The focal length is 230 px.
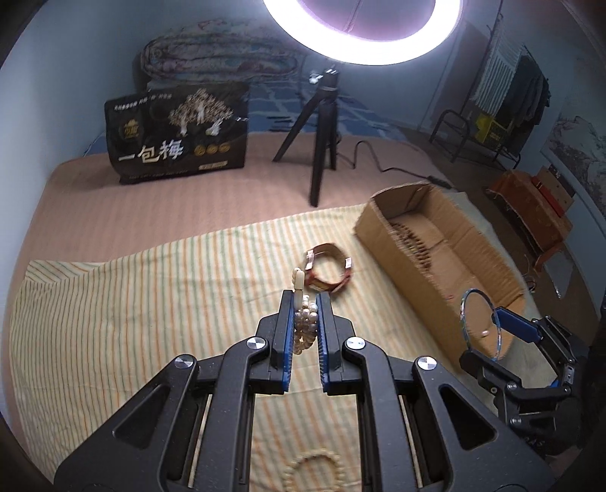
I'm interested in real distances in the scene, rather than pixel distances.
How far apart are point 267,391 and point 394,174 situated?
484 millimetres

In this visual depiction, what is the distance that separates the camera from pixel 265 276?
248 mm

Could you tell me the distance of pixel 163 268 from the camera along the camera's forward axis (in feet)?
0.734

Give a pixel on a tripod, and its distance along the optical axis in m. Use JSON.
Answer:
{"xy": [322, 144], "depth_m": 0.308}

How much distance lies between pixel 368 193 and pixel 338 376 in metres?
0.365

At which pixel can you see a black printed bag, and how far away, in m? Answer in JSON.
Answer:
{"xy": [177, 139], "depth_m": 0.289}

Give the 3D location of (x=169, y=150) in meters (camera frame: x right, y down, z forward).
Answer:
(-0.202, -0.133, 0.293)

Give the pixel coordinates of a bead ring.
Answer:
(314,472)

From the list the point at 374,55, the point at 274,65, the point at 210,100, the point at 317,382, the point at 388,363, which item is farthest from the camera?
the point at 274,65

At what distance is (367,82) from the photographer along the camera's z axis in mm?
1385

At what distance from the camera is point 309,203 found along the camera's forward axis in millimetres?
348

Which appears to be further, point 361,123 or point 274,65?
point 274,65

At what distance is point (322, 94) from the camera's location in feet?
0.897

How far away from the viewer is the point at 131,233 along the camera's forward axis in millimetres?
243

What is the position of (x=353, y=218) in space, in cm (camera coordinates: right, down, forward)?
(7.3, -2.9, 33.4)

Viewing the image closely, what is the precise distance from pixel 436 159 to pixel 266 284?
5.543ft

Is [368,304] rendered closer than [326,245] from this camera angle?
Yes

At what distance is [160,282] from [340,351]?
0.709ft

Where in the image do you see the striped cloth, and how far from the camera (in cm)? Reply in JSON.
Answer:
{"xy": [151, 302], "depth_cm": 19.7}

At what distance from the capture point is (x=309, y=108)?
0.302 metres

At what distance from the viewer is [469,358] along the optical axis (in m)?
0.107

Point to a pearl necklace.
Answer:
[303,325]
